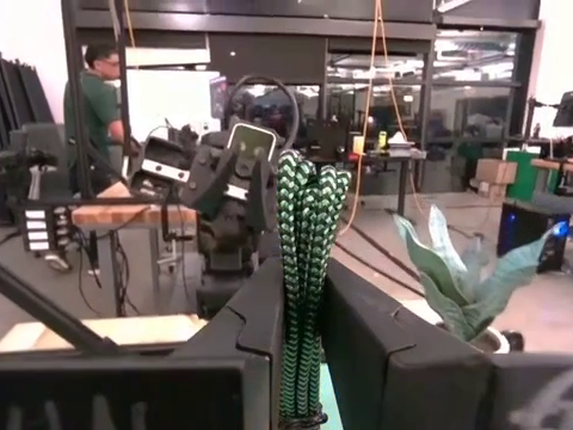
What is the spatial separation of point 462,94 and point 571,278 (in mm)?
2726

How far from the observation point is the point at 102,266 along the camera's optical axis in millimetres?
1520

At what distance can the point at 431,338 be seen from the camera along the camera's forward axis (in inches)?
2.56

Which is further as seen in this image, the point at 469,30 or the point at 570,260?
the point at 469,30

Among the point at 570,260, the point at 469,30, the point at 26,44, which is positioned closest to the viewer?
the point at 570,260

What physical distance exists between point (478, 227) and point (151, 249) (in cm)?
317.0

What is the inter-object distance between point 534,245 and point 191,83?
3329mm

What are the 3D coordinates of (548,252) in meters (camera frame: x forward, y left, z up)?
(2.979, -1.968, -0.282)

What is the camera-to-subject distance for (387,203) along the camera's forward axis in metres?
4.589

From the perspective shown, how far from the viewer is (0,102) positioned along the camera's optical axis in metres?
3.777

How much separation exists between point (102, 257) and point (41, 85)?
12.595ft

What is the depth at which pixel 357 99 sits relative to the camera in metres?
4.326

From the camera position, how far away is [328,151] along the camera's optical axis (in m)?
3.819

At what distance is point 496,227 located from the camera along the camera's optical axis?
389.8cm

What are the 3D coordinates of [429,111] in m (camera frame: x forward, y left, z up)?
(4.720, -1.712, 1.244)

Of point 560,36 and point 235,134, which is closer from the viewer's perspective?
point 235,134

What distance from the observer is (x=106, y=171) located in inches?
67.44
